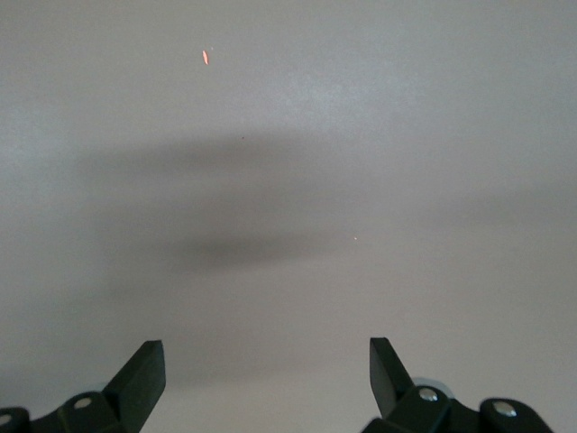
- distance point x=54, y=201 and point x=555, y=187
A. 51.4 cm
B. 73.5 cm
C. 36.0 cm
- A. 51.4 cm
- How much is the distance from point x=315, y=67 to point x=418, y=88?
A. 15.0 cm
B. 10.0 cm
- B. 10.0 cm
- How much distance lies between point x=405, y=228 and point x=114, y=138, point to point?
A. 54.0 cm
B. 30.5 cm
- B. 30.5 cm
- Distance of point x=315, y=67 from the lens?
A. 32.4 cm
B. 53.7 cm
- A. 32.4 cm
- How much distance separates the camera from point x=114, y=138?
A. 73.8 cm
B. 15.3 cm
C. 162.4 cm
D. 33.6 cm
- D. 33.6 cm
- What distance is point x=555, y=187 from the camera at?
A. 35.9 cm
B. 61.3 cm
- A. 35.9 cm
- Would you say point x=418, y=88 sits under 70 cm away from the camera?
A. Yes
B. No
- A. Yes
